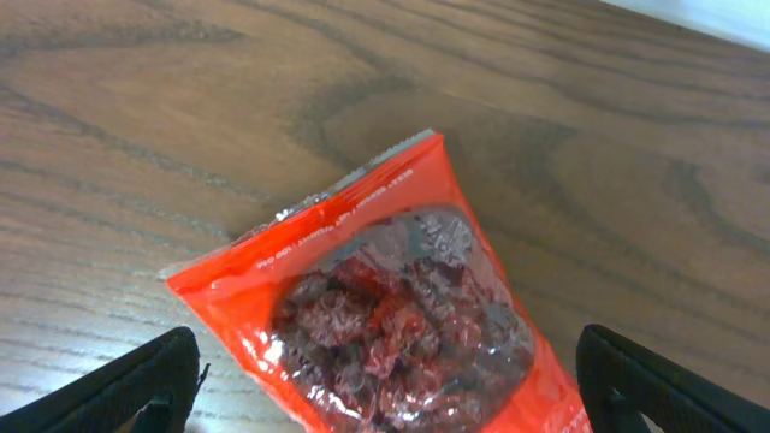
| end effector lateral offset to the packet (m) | 0.009 to the left |
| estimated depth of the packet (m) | 0.129 |
